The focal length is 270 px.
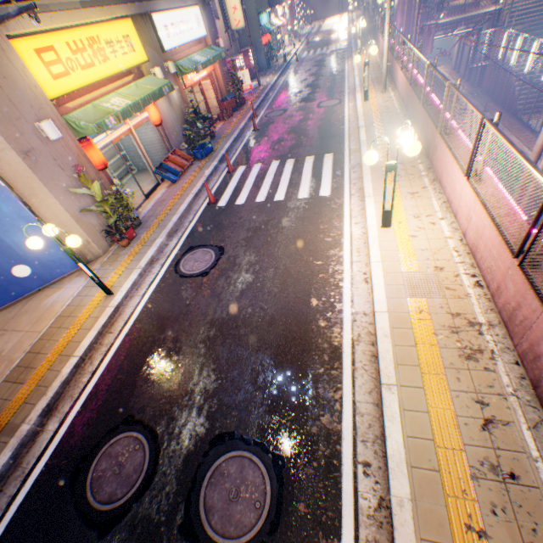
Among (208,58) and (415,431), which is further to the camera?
(208,58)

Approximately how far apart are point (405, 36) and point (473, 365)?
29.9 meters

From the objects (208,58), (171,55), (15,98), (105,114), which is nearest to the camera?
(15,98)

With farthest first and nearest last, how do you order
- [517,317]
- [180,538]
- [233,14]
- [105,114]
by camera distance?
[233,14] > [105,114] > [517,317] > [180,538]

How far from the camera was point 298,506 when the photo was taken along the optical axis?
3621mm

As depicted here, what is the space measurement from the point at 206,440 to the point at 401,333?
12.4 feet

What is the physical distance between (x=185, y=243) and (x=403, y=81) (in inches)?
469

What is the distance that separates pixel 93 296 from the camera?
24.4 ft

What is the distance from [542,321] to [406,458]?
251 centimetres

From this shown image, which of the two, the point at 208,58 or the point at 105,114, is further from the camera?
the point at 208,58

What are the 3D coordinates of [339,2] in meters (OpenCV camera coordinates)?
(14.01, -55.25, 55.69)

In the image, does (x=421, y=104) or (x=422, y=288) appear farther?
(x=421, y=104)

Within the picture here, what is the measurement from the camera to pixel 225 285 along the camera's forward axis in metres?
6.92

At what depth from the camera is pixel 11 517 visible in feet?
14.0

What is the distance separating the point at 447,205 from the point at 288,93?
17050mm

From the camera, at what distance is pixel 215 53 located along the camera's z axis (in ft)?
50.5

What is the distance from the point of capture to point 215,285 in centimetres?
700

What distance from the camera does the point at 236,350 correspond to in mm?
5504

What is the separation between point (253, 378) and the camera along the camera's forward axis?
16.4 ft

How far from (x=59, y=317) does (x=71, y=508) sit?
180 inches

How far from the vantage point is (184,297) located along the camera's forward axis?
6.94 metres

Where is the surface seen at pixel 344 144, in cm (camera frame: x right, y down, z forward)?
(305, -528, 1130)

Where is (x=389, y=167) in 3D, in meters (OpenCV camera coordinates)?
(2.49, -2.18, 5.70)
